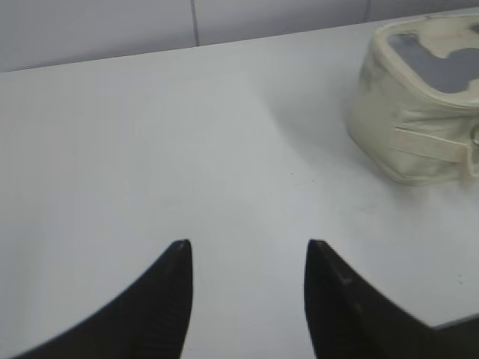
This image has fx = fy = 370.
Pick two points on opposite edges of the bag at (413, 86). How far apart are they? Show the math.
Actual size ~ 19.0 cm
Edges: (413, 21), (413, 184)
Size in the image = 184 - 21 = 163 px
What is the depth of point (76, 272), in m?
0.381
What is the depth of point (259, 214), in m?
0.429
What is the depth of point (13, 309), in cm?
35.6
